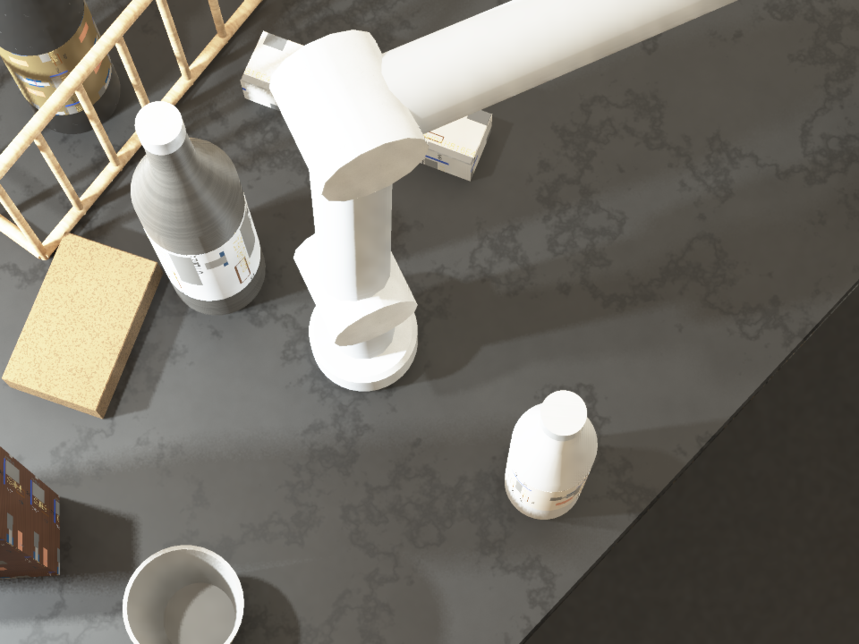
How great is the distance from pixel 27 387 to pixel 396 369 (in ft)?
0.938

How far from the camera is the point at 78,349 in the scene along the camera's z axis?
131.7 centimetres

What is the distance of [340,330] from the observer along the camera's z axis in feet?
3.835

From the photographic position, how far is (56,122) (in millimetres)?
1377

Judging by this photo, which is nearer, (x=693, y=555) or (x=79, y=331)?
(x=79, y=331)

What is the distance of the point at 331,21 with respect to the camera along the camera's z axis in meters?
1.426

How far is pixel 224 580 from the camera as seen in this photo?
125.6 cm

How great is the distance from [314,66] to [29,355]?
50.8cm

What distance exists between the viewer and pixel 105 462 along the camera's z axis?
132.2 centimetres

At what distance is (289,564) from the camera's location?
4.260 ft

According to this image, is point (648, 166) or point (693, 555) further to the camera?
point (693, 555)

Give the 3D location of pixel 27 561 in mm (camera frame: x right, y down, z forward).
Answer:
(-290, 172, 1223)

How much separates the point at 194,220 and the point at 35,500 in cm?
24.4

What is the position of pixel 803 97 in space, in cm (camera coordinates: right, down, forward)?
(31.0, -18.5, 140.4)

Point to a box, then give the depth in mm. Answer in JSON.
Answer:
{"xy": [83, 325], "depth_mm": 1323}

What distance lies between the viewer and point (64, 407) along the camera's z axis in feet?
4.378

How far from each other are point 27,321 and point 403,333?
0.963 ft

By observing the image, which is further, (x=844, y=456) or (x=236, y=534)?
(x=844, y=456)
